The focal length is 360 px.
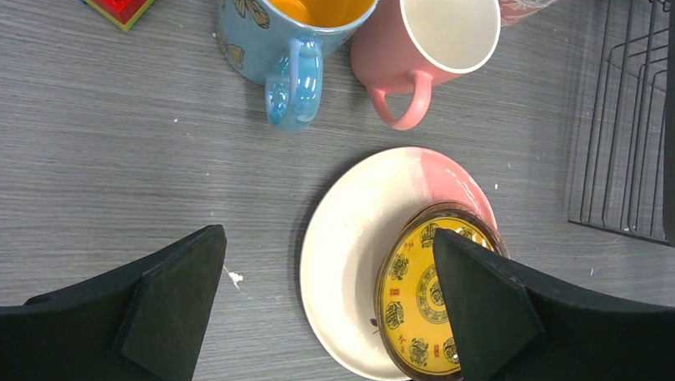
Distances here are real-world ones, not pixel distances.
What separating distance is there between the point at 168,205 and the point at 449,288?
0.212m

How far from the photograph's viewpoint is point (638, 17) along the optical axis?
474mm

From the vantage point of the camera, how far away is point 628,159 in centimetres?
46.4

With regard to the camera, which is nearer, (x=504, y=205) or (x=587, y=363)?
(x=587, y=363)

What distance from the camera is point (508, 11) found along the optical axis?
0.896 feet

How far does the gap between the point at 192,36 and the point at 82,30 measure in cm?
7.0

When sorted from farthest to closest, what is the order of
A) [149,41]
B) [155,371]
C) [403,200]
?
[403,200], [149,41], [155,371]

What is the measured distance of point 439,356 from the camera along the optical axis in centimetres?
31.8

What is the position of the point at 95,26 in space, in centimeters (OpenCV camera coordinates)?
(-16.7, -11.3, 24.4)

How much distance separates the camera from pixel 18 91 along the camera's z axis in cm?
22.8

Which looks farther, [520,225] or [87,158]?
[520,225]

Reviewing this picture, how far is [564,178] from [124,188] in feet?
1.474

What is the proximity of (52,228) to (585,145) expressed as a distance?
1.756ft

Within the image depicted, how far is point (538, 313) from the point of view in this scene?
7.4 cm

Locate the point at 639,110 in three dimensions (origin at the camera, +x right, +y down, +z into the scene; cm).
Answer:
(39.9, -10.6, 47.4)

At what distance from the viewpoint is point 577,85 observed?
0.430 meters

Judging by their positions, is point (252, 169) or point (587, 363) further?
point (252, 169)

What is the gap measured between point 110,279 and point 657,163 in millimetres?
634

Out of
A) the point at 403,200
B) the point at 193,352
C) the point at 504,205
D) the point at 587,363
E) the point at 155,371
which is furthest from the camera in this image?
the point at 504,205

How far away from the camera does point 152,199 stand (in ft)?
0.845

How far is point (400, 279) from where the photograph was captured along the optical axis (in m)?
0.306

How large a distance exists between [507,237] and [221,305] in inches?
11.69

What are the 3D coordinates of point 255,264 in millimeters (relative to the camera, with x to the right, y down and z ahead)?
(-65, 59, 285)
